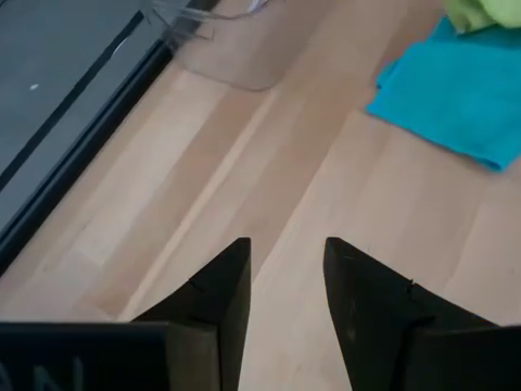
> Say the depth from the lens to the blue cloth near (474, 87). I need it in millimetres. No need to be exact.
326
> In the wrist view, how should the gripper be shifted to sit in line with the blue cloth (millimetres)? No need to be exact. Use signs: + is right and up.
195, 43
